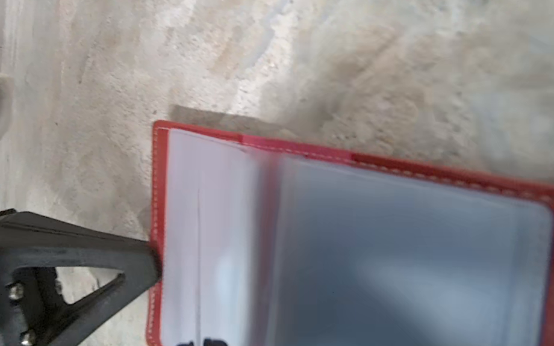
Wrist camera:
* **camera range to pixel 421,239:** 109 mm
* **camera range to pixel 235,314:** 156 mm
* **nearest to cam (pixel 86,140|pixel 476,313):** pixel 476,313
* **more distant: pixel 479,41 or pixel 169,109:** pixel 169,109
* **measured depth of pixel 390,268:** 115 mm
* **line length pixel 169,109 to pixel 479,41:** 133 mm
